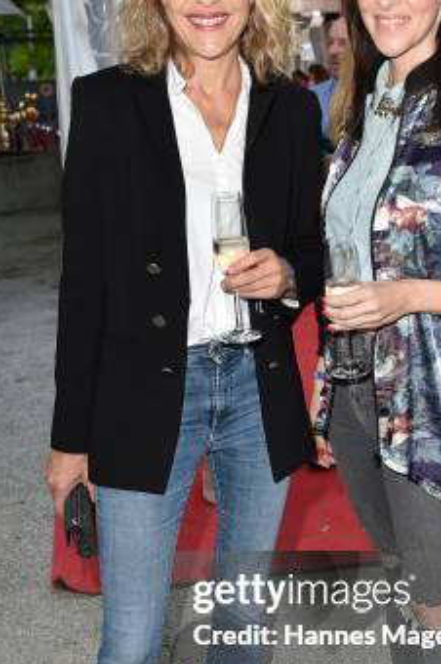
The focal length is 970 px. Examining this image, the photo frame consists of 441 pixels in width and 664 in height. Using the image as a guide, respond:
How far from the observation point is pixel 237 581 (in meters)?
2.30

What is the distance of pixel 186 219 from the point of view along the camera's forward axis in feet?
6.71

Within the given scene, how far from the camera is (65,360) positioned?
6.75ft

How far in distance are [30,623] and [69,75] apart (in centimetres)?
638

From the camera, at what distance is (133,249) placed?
2038 millimetres

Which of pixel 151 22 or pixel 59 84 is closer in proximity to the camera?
pixel 151 22

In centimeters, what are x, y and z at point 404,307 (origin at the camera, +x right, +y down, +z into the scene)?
(36, -5, 189)

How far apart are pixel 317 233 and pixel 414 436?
1.78 ft

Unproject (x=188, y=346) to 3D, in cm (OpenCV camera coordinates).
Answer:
(-7, 3, 208)

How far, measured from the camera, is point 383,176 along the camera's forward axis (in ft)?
6.68

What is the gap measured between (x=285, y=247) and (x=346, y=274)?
0.99 feet

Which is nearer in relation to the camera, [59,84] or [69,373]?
[69,373]

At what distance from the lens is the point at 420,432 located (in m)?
2.01

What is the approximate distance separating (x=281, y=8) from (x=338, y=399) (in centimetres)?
89

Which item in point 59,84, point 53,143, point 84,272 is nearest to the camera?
point 84,272

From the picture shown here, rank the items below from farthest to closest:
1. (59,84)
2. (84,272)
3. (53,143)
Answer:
(53,143) → (59,84) → (84,272)

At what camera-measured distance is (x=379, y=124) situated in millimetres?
2150

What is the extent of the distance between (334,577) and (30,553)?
4.44 ft

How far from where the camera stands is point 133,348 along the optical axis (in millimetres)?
2055

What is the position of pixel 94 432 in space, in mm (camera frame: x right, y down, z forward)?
(-271, 217, 2093)

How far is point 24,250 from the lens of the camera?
41.4ft

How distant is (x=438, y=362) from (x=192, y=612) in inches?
79.3
